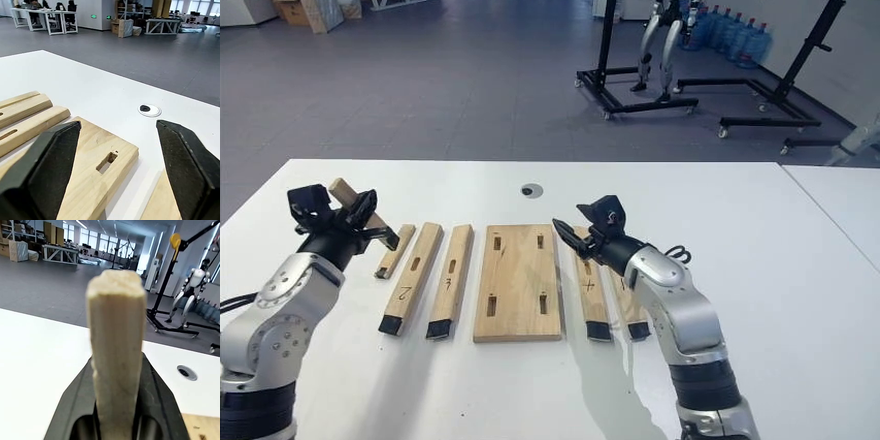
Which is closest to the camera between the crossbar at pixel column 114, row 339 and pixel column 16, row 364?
The crossbar at pixel column 114, row 339.
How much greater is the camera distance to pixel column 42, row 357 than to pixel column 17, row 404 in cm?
9.8 centimeters.
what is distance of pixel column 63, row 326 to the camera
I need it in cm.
44.7 centimeters.
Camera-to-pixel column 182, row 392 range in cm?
30.3 centimeters.
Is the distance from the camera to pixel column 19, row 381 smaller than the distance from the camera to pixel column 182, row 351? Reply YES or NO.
YES.
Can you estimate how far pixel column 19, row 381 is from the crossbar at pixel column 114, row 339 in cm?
27.4 centimeters.
